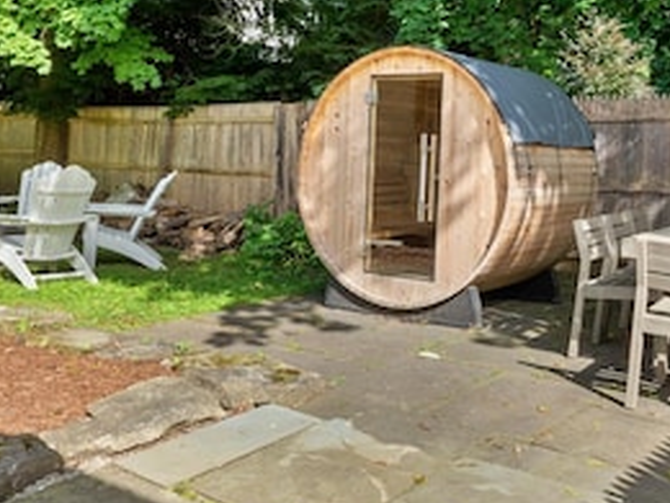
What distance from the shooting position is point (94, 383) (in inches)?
175

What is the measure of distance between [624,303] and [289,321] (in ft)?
8.37

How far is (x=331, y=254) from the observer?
6.86 m

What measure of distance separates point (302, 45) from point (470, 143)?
623cm

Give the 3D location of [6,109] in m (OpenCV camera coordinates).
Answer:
(-5.52, -2.45, 14.14)

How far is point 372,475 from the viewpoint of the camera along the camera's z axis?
3.40 meters

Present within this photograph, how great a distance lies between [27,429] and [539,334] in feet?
11.8

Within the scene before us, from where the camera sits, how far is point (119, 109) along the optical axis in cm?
1270

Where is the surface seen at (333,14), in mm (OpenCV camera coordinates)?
(-4, -3387, 11189)

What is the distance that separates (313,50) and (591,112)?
14.6 ft

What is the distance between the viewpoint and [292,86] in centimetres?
1212

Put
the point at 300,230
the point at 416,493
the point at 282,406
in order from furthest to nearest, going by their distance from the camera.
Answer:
the point at 300,230 > the point at 282,406 > the point at 416,493

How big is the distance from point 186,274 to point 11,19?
14.4 ft

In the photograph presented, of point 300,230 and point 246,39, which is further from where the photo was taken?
point 246,39

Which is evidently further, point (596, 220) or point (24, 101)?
point (24, 101)

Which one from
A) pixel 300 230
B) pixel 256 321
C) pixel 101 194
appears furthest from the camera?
pixel 101 194

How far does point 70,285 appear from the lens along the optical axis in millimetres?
7613

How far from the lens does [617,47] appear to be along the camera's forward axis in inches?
850

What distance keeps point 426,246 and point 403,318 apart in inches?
112

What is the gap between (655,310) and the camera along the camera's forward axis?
4.52 meters

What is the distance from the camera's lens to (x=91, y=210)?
27.1 feet

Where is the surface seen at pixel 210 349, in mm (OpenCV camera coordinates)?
(-790, 621, 5430)

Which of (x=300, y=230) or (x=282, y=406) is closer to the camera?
(x=282, y=406)
